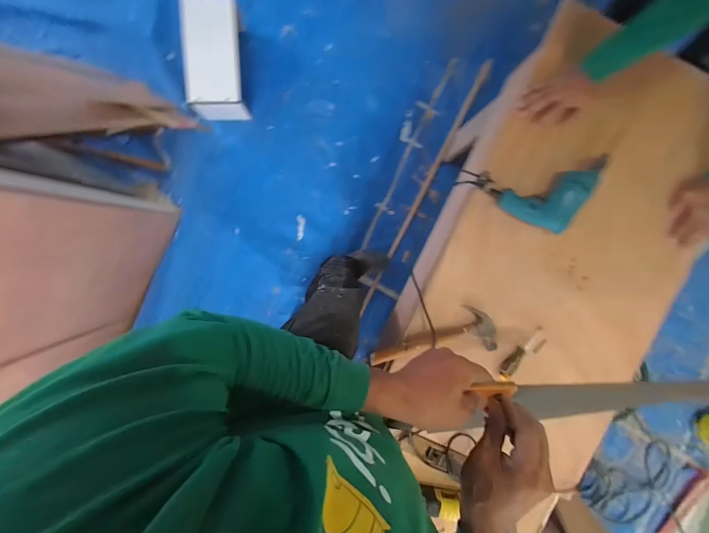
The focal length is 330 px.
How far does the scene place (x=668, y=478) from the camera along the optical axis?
64.85 inches

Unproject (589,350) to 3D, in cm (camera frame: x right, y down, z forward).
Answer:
(59.7, 21.3, 83.4)

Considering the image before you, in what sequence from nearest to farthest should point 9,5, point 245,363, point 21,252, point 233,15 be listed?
1. point 245,363
2. point 21,252
3. point 233,15
4. point 9,5

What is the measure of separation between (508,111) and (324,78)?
0.835 meters

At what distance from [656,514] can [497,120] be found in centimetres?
221.2

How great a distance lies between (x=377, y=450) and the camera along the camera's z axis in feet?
1.025

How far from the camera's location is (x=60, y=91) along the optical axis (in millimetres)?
899

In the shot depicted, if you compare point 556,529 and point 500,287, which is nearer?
point 500,287

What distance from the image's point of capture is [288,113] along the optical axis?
138.2cm

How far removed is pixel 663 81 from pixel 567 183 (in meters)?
0.396

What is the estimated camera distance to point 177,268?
135.0 centimetres

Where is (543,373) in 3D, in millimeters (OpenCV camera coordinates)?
(476, 270, 826)

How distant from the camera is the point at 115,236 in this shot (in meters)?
1.016

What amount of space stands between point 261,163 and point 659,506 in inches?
102.53

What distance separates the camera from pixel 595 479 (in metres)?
1.590

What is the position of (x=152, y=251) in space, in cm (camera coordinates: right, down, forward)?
(-77.5, -5.6, 126.2)

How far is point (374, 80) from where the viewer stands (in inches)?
55.07

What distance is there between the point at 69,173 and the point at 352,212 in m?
0.964

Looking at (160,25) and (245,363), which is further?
(160,25)

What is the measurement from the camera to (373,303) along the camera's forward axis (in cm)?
148.8

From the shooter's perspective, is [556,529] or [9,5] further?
[9,5]

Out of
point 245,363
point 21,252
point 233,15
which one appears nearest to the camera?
point 245,363

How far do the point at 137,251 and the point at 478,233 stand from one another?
112.6cm
